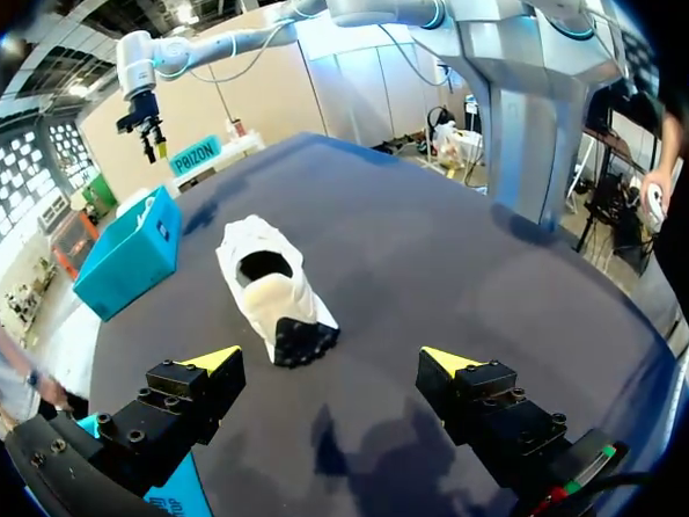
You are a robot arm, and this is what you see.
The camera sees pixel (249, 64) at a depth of 1542mm.
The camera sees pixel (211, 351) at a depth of 306mm.
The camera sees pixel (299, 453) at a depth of 192mm.
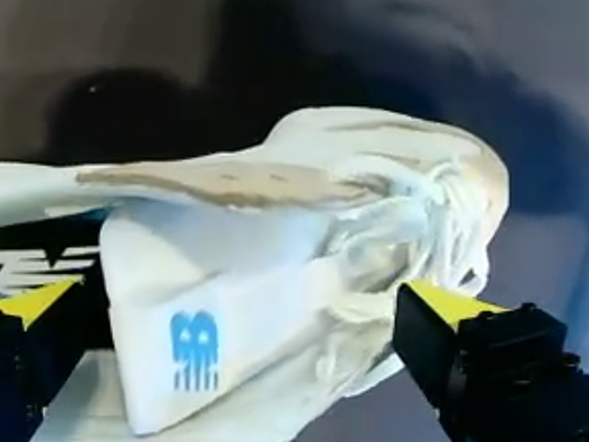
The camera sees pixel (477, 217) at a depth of 154mm.
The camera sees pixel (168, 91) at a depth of 181mm.
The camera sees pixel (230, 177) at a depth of 91mm.
